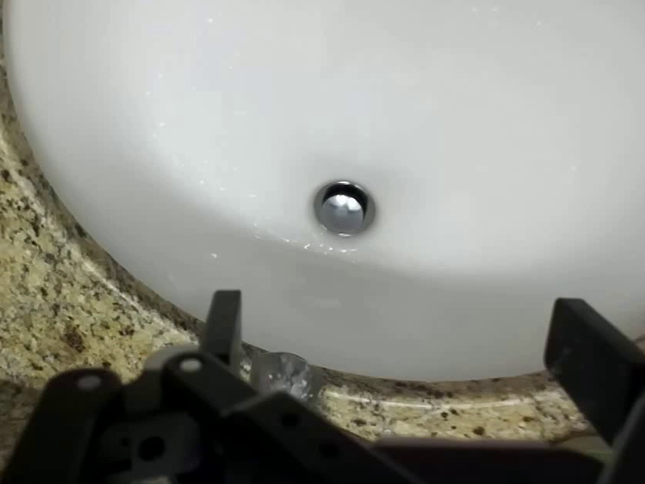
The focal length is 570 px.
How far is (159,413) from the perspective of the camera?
108 mm

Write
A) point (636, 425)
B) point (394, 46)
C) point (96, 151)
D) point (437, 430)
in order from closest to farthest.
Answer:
1. point (636, 425)
2. point (394, 46)
3. point (96, 151)
4. point (437, 430)

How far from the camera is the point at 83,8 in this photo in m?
0.29

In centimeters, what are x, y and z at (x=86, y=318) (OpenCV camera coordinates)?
(-17.6, 5.7, 41.5)

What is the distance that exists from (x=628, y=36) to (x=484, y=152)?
76 mm

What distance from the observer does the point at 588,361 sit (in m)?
0.14

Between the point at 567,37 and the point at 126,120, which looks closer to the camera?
the point at 567,37

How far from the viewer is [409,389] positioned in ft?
1.28

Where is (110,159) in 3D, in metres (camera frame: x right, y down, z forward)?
(-0.132, -0.051, 0.347)

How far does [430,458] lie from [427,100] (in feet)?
0.70

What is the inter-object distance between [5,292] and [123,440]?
14.77 inches

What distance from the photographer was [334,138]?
0.30 meters

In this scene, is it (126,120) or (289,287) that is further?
(289,287)

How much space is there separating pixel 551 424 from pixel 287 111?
0.25 meters

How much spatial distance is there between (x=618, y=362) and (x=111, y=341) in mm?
372

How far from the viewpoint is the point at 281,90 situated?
0.29 meters

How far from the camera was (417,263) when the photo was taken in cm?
33.4

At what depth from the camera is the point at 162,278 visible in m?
0.40

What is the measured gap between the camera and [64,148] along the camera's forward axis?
1.152ft

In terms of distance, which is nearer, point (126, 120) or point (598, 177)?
point (598, 177)

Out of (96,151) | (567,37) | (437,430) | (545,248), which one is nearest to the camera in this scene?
(567,37)

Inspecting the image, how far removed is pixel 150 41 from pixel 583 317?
0.25m

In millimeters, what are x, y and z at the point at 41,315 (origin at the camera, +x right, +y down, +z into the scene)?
(-216, 56, 426)
